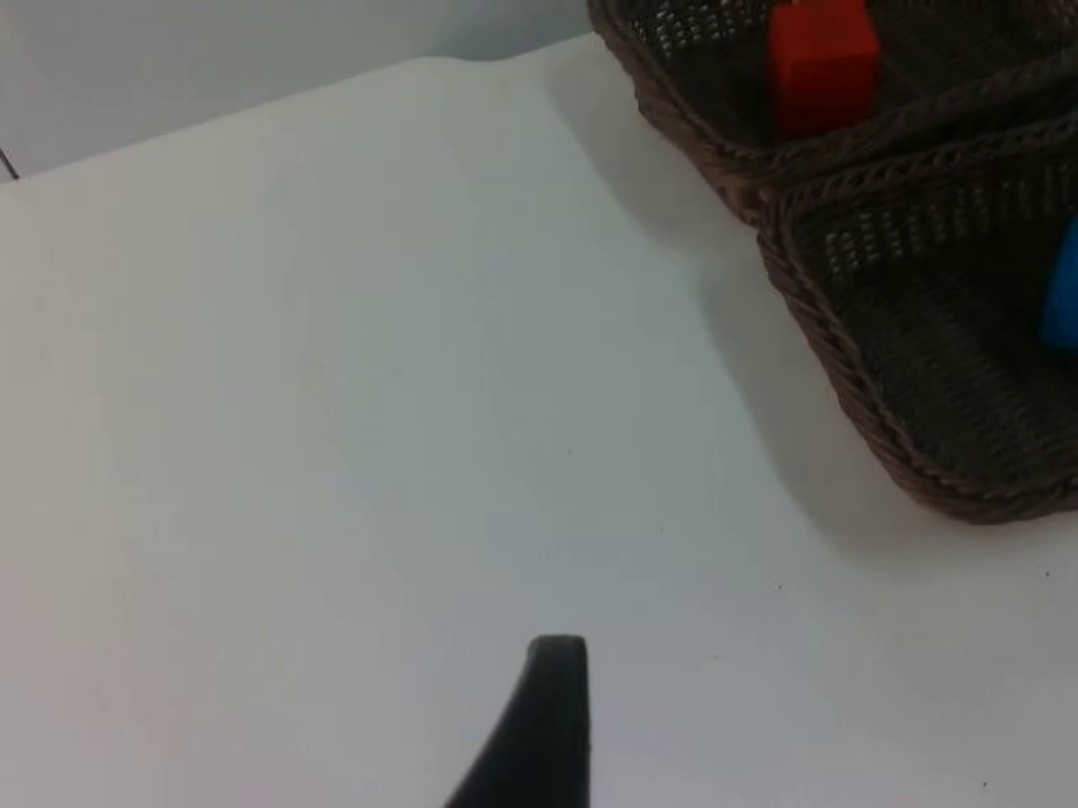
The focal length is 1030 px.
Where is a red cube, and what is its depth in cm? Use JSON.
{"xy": [824, 64], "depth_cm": 54.3}
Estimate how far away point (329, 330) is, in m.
0.556
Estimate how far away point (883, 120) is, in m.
0.504
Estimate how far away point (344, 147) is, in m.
0.643
